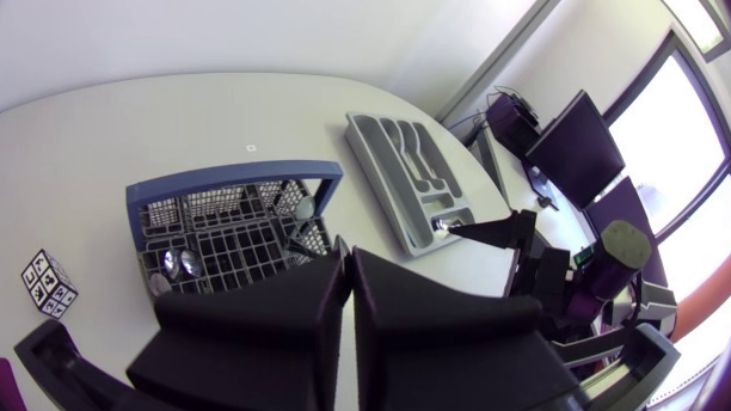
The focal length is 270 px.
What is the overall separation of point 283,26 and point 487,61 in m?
0.70

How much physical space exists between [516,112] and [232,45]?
1.27 metres

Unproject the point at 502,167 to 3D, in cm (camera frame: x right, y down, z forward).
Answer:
(62.6, -16.1, 111.6)

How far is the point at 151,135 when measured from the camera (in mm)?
369

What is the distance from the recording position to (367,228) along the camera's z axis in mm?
527

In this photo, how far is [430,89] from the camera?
46.99 inches

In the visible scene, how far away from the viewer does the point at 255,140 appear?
496 mm

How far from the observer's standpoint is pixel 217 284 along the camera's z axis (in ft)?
0.76

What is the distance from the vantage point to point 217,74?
1.756 feet

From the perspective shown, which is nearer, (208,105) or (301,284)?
(301,284)

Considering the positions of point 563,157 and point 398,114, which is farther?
point 563,157

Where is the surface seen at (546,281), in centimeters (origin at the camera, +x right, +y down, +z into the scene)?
(15.1, 6.6, 18.4)

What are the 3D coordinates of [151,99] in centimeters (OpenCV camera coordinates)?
(-44.3, -21.2, 39.8)

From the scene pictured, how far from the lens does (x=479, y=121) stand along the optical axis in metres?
1.40

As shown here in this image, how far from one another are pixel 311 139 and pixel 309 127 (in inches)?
1.53

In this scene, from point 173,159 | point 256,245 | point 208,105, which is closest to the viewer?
point 256,245

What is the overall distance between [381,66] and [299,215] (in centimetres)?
78.3

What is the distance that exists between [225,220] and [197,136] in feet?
0.88

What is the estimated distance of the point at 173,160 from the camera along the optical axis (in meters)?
0.38

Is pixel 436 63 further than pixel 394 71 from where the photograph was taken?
Yes

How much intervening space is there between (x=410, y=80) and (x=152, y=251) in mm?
1105

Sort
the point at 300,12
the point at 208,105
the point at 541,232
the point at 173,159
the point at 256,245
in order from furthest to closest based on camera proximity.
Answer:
1. the point at 541,232
2. the point at 300,12
3. the point at 208,105
4. the point at 173,159
5. the point at 256,245

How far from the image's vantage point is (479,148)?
1.42 meters
